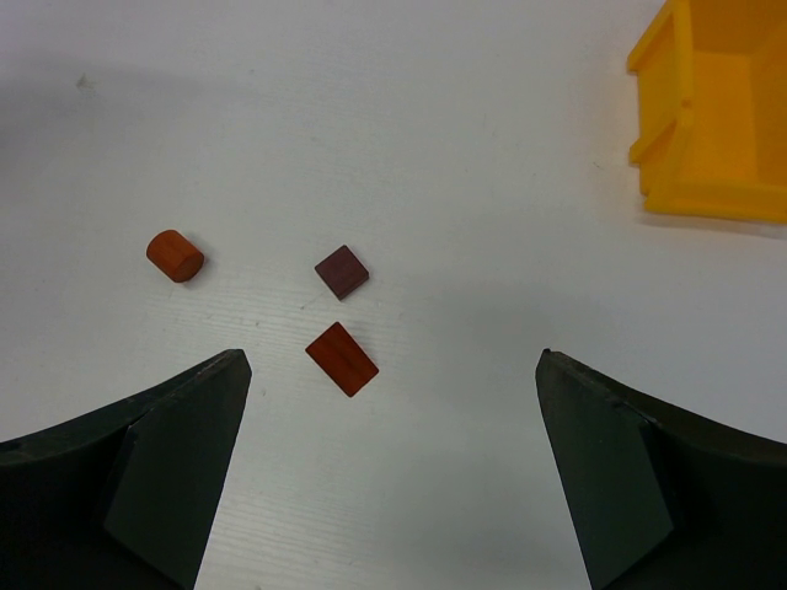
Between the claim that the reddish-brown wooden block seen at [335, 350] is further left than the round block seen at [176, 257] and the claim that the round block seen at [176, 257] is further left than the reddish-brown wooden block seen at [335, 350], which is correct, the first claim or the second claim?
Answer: the second claim
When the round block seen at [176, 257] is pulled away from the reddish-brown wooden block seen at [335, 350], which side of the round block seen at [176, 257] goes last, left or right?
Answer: right
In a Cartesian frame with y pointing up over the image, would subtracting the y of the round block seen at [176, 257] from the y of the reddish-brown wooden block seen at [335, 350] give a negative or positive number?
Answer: negative
